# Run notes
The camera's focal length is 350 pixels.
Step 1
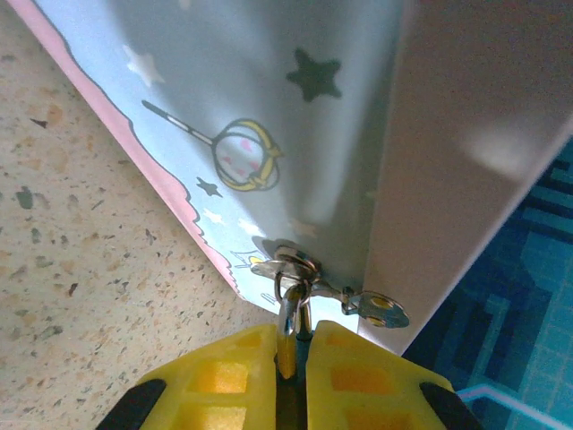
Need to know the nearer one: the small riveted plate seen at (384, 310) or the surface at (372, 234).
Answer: The surface at (372, 234).
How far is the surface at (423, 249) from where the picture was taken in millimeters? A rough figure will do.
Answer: 63 millimeters.
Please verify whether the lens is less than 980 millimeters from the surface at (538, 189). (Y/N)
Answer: Y.
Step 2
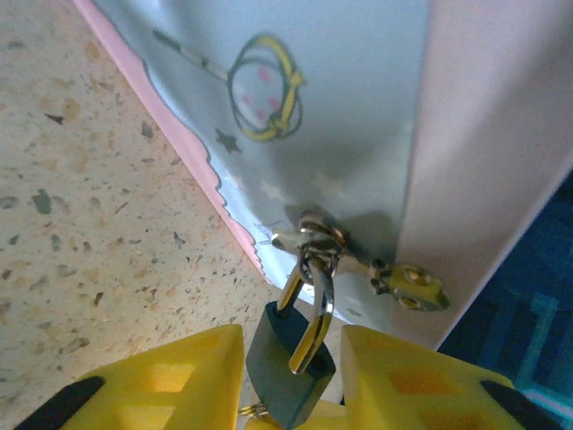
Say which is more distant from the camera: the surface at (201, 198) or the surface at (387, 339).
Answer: The surface at (201, 198).
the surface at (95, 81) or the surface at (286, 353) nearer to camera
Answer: The surface at (95, 81).
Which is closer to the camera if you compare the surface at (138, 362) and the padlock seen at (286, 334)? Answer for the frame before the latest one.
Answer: The padlock seen at (286, 334).
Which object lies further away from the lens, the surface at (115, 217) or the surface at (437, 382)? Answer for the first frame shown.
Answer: The surface at (115, 217).
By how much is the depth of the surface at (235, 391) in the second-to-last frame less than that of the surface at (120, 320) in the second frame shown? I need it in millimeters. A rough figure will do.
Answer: 22 millimeters.
